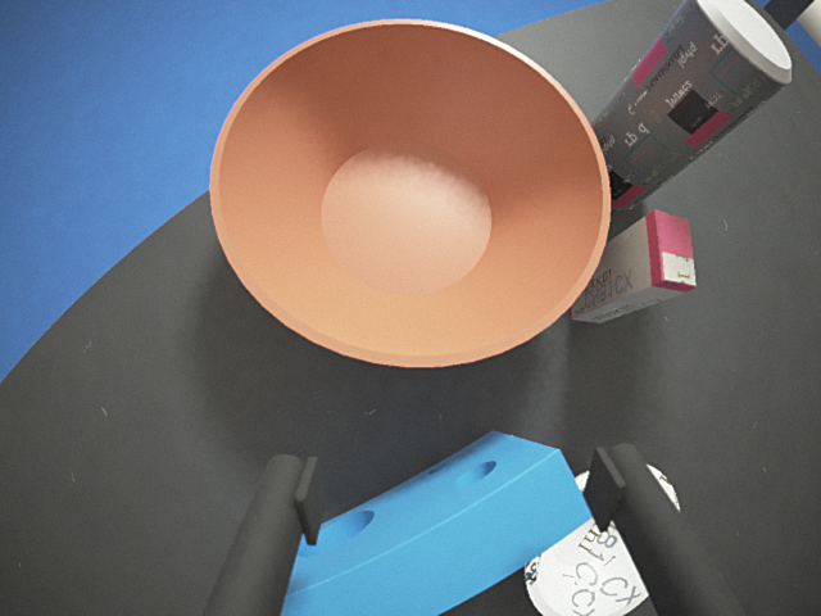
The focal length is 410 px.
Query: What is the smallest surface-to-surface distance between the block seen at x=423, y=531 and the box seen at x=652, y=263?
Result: About 0.07 m.
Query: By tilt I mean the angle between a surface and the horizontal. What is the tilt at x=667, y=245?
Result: About 2 deg.
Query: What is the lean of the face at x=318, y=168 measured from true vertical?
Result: About 39 deg.
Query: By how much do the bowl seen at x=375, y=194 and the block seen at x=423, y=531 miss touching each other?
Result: About 0.03 m.
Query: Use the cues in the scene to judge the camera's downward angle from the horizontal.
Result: About 77 deg.
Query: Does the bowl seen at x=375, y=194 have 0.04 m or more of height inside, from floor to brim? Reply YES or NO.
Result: YES.
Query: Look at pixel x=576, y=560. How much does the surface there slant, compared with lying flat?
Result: About 2 deg.
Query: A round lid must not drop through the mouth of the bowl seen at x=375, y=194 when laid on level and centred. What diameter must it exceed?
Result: About 0.15 m.
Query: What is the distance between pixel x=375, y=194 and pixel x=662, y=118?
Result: About 0.14 m.
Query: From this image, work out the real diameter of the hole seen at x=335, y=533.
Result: About 0.04 m.
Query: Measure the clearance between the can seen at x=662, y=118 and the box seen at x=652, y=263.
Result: About 0.04 m.
